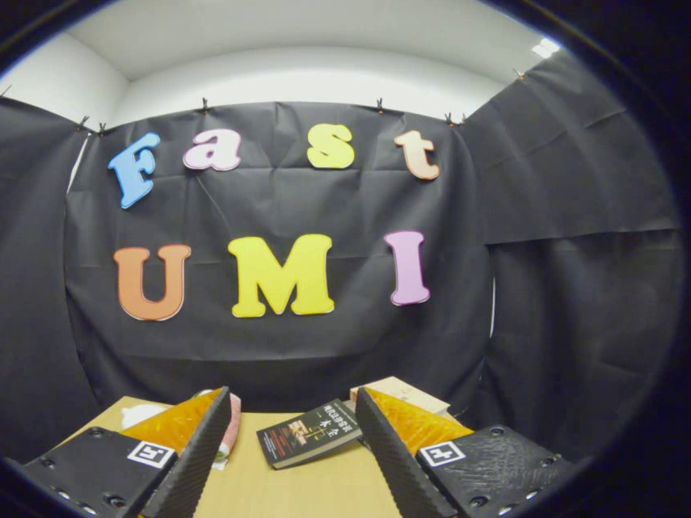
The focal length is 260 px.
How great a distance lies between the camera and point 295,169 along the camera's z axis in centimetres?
91.2

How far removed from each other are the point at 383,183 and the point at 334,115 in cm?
43.2

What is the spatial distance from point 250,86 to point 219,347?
1.347 m

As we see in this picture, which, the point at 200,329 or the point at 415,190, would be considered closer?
the point at 200,329

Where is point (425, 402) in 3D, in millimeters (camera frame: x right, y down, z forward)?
(220, 402, 540)

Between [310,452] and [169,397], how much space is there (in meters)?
0.628

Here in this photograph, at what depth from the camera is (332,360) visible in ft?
2.731

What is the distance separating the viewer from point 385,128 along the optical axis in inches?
41.37

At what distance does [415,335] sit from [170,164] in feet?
4.073

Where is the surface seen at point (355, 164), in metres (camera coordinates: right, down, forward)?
(0.050, -0.430, 0.976)

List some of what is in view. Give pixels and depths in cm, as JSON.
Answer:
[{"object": "dark book", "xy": [309, 433], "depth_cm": 48.6}]

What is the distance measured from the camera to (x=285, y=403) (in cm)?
77.0

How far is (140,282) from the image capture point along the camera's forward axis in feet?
2.341

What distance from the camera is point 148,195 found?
2.522 feet

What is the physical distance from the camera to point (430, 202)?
3.309ft

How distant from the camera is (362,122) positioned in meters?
1.025

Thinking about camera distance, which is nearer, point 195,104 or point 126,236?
point 126,236

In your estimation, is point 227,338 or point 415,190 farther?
point 415,190
